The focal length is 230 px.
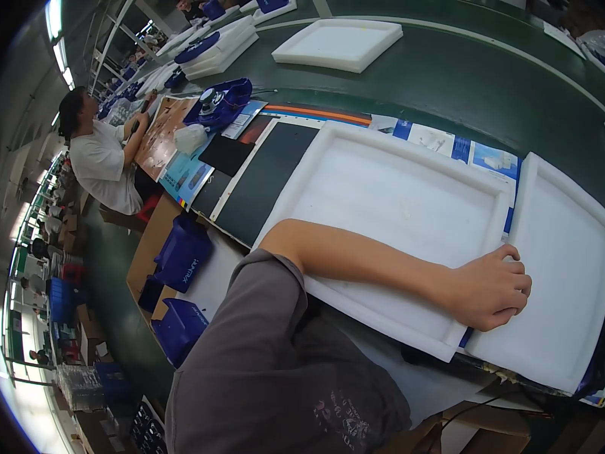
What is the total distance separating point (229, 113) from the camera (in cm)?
59.5

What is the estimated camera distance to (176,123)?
31.21 inches

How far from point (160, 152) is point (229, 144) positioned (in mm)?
317

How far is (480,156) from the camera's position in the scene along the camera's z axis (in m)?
0.319

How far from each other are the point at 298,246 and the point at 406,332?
0.187m

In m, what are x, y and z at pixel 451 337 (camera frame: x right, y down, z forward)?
(0.190, 0.143, 0.229)

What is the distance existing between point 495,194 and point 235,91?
70.9 centimetres

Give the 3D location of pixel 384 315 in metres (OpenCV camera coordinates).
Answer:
(0.110, 0.120, 0.284)

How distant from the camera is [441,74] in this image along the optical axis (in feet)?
1.375

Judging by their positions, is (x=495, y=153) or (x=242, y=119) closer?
(x=495, y=153)

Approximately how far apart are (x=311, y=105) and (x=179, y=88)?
110.1cm

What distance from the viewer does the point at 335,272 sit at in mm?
293

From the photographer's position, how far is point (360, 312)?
0.965 ft

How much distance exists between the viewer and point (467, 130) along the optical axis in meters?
0.348

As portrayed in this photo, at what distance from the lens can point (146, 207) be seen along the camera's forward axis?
1.506 metres

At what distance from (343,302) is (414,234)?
0.147 m

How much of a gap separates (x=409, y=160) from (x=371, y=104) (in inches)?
7.45

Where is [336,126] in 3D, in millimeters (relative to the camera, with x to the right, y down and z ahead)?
(59, -184, 394)

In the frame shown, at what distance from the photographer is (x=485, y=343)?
0.665ft
